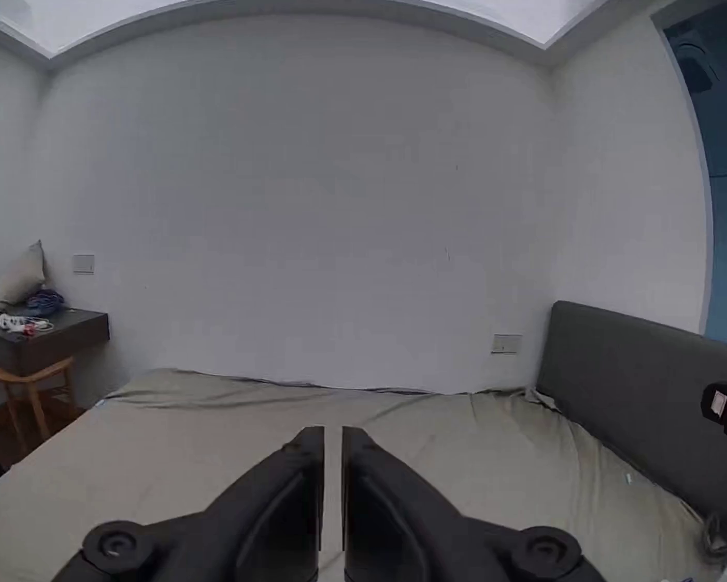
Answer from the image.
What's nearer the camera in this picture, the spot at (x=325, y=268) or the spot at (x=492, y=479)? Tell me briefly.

The spot at (x=492, y=479), it seems.

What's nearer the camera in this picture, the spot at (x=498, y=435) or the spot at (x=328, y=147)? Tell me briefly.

The spot at (x=498, y=435), it seems.

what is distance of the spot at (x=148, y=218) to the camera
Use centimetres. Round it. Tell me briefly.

108 cm or so.

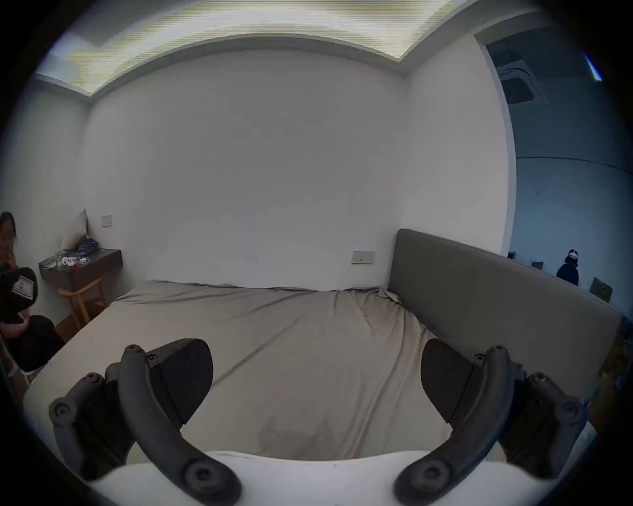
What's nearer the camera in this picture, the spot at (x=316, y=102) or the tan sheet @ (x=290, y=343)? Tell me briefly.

The tan sheet @ (x=290, y=343), it seems.

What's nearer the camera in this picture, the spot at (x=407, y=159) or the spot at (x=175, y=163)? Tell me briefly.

The spot at (x=175, y=163), it seems.

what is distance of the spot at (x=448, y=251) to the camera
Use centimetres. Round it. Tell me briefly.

82 cm or so.

